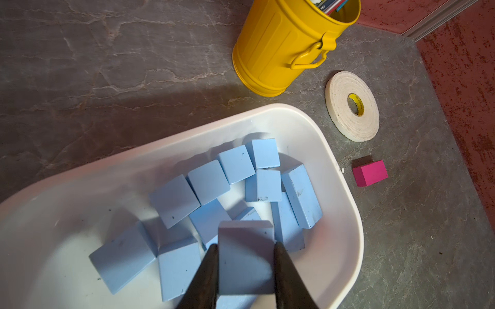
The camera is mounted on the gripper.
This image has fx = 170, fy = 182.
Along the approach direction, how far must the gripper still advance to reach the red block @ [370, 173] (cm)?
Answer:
Still 16.5 cm.
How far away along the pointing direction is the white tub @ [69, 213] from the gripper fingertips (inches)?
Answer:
1.0 in along the approach axis.
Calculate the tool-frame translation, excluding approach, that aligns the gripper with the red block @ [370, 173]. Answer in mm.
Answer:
Aligning the claw with the red block @ [370, 173] in gripper coordinates takes 194 mm to the right and 61 mm down.
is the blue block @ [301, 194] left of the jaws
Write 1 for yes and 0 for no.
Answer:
0
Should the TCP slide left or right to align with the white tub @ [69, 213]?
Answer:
The white tub @ [69, 213]? left.
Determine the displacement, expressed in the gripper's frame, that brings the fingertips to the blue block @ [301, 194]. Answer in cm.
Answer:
Shift 6.0 cm to the right, 3.4 cm down and 8.5 cm forward.
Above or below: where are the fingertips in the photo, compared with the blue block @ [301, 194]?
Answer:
In the photo, the fingertips are below the blue block @ [301, 194].
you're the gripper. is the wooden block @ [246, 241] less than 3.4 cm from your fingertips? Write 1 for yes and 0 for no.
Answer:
1
